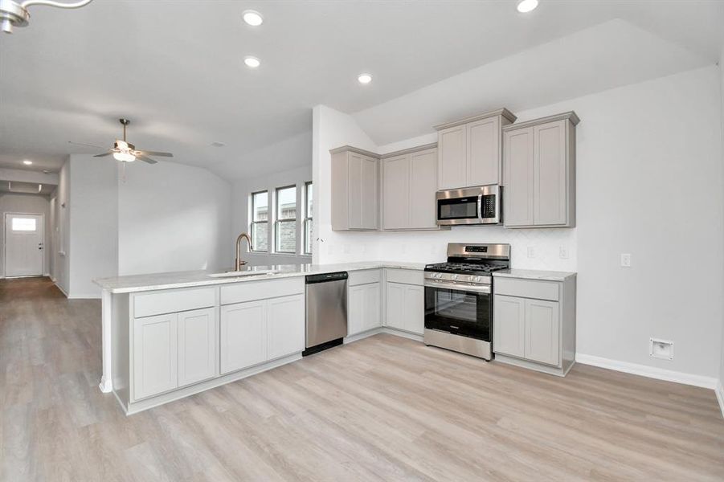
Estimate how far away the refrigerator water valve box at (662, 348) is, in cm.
294.4
